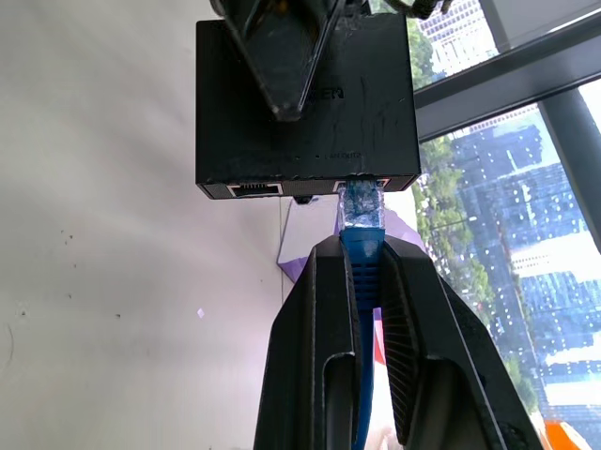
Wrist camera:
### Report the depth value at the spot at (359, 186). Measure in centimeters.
9.7 cm from the camera.

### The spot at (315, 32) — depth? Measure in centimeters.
The spot at (315, 32) sits about 8.6 cm away.

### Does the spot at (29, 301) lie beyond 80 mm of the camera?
yes

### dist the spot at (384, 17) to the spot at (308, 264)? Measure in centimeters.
About 8.1 cm, straight-line.

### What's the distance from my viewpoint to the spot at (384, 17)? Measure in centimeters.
The spot at (384, 17) sits about 11.2 cm away.

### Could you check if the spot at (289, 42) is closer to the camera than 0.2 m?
yes

